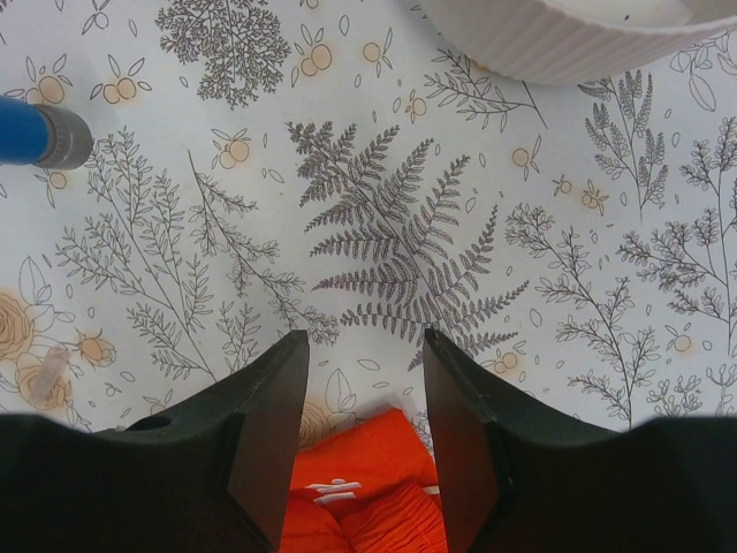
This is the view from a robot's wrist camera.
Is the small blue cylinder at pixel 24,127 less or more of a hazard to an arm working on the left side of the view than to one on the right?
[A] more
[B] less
A
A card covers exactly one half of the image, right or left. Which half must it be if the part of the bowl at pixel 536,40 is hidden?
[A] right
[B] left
A
